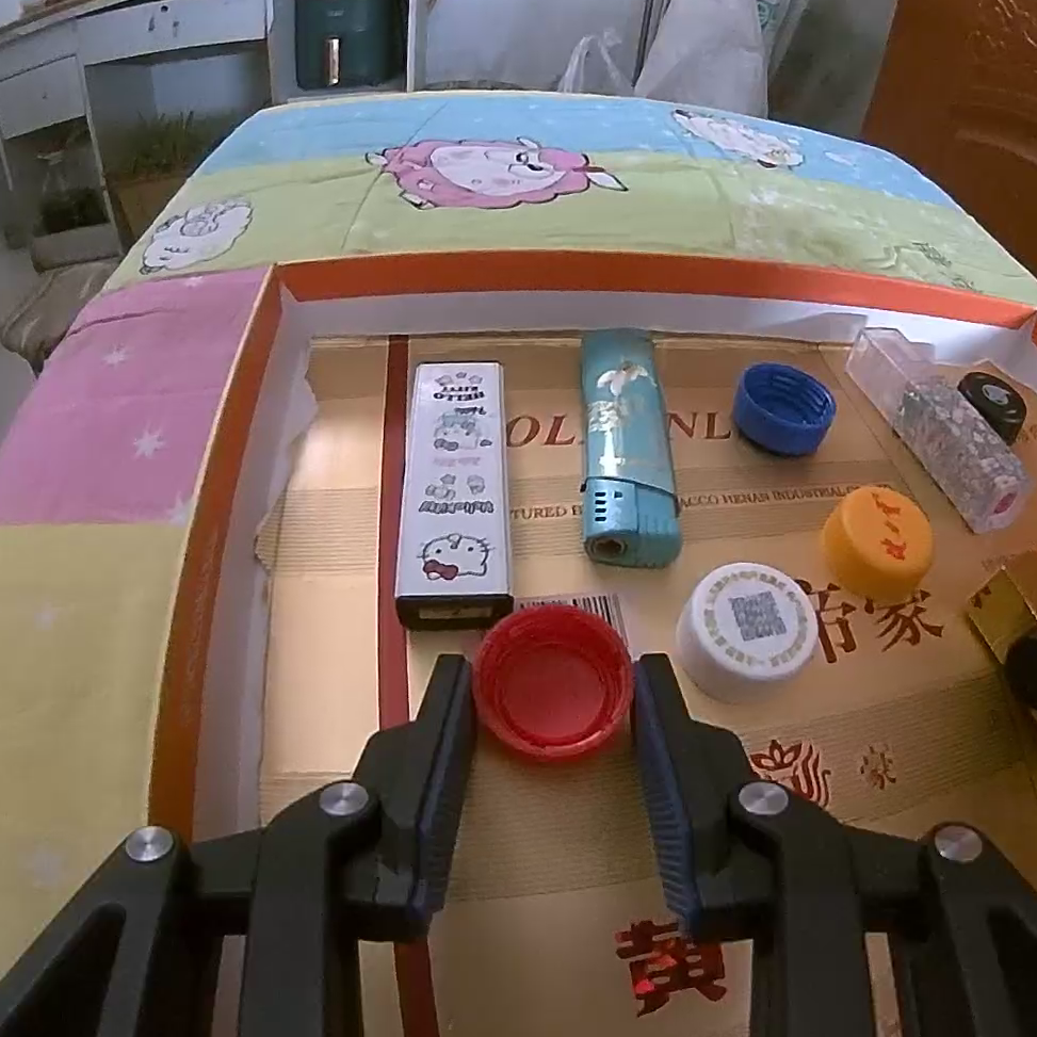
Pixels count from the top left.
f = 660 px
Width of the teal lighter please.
Maybe 21 millimetres.
